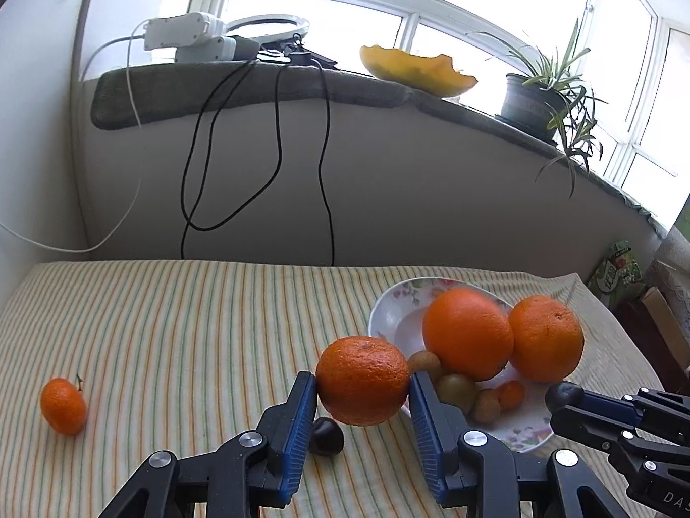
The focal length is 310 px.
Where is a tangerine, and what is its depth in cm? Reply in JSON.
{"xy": [362, 373], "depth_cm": 11.2}
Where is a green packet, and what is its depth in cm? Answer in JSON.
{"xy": [617, 280], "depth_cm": 65.3}
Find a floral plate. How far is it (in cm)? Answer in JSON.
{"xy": [395, 318], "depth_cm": 25.2}
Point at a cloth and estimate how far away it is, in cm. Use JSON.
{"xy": [179, 350], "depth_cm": 20.0}
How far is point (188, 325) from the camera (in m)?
0.219
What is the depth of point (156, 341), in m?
0.199
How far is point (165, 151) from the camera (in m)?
0.305
